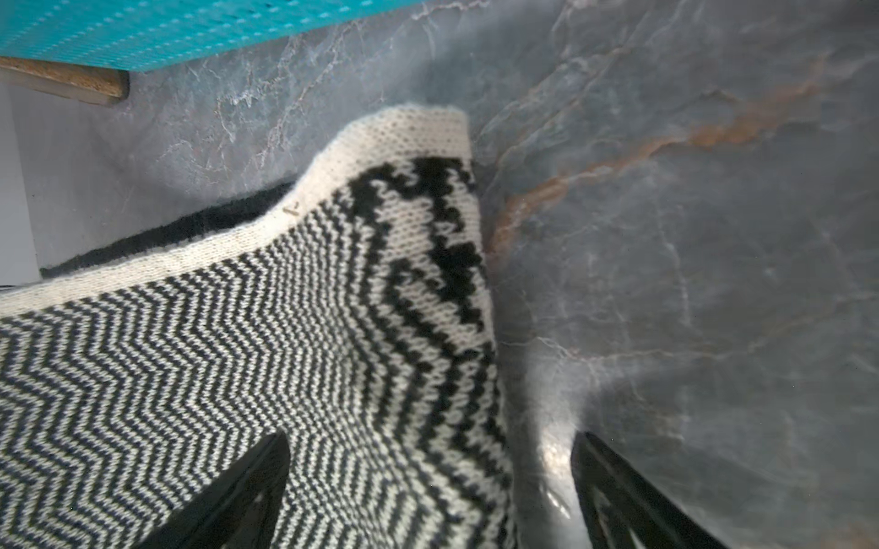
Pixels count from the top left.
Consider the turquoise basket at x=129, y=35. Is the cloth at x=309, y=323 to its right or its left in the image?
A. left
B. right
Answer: B
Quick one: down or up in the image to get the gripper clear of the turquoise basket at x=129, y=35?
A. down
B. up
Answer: A
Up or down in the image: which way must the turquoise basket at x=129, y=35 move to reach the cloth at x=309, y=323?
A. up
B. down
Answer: B
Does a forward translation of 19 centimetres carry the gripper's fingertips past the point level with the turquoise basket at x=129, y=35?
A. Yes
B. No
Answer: A
